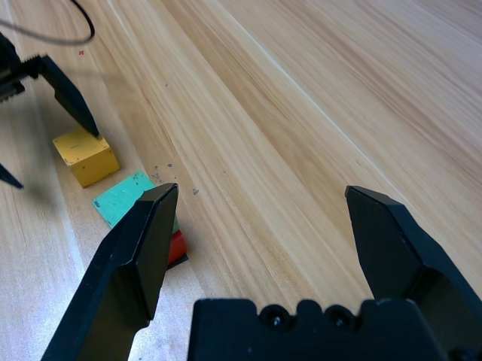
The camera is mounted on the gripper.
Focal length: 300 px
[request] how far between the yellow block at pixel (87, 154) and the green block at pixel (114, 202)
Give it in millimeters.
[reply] Roughly 88 mm
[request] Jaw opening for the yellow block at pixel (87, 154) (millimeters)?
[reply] Roughly 40 mm
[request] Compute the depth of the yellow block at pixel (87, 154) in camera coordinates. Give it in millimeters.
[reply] Roughly 273 mm
